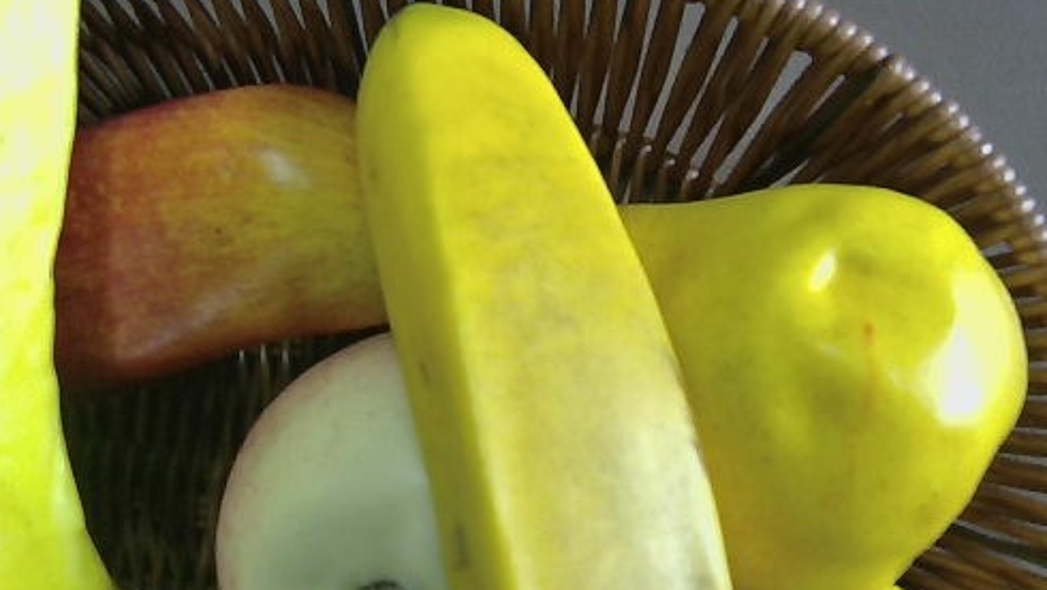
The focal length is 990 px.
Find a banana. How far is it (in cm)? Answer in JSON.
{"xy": [575, 507], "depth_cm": 13.8}
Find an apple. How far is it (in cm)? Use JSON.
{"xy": [334, 588], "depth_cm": 16.9}
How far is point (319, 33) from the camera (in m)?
0.211
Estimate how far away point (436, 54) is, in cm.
16.4
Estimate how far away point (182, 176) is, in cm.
18.8
